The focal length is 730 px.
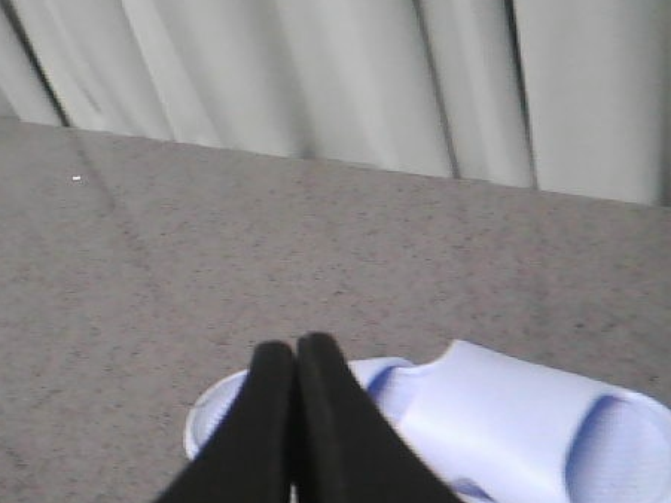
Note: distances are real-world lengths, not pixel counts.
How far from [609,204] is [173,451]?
37.7cm

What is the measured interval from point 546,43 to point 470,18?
59 millimetres

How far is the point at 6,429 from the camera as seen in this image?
57.6 cm

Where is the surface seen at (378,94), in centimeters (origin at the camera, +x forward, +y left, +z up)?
(64.5, -3.9, 14.0)

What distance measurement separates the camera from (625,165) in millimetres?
558

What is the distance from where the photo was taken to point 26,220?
0.820 meters

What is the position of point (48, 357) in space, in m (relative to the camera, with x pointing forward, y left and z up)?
(0.627, 0.247, -0.091)

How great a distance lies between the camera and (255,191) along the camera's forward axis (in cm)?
73.6

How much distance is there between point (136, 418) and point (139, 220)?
26.6 centimetres

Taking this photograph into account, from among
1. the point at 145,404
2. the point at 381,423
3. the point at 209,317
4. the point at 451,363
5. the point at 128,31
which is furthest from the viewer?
the point at 128,31

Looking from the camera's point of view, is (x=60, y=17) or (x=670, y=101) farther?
(x=60, y=17)

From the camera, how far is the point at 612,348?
48.3cm

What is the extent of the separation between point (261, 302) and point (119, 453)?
0.158 m

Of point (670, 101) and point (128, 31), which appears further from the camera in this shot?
point (128, 31)

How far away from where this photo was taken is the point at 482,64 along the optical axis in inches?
22.13

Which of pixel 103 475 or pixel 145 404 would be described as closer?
pixel 103 475

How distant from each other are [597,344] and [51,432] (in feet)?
1.310

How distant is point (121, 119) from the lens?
2.968 ft

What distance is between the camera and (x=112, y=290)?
2.214 feet

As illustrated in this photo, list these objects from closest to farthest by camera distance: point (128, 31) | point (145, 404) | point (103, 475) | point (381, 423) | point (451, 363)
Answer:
point (381, 423), point (451, 363), point (103, 475), point (145, 404), point (128, 31)

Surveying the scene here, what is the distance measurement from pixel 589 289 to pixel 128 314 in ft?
1.244

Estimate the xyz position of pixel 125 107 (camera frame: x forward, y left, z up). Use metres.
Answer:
(0.869, 0.256, 0.175)

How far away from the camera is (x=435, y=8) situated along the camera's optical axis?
1.844 feet
